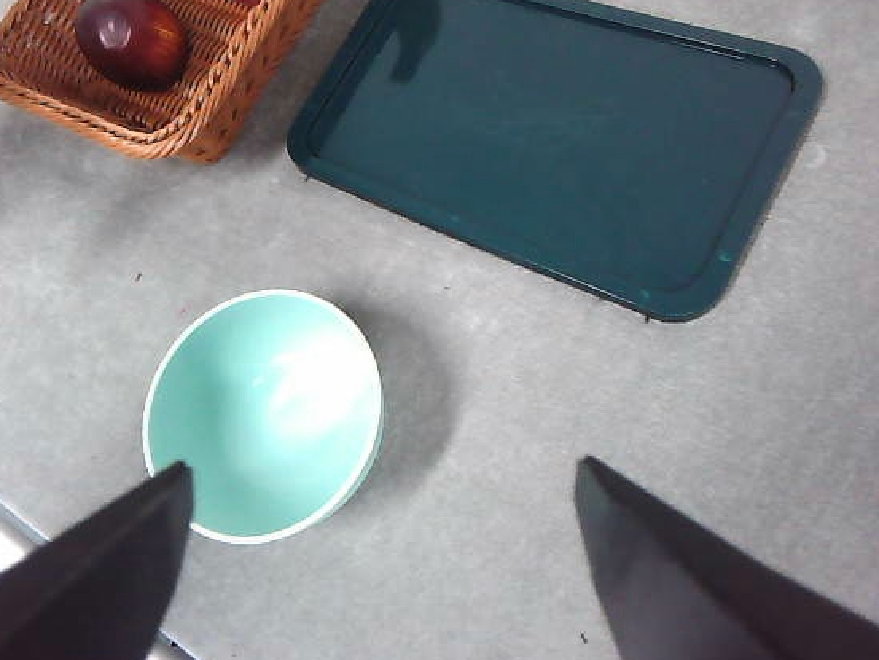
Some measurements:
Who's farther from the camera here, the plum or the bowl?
plum
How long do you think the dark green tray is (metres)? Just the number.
0.27
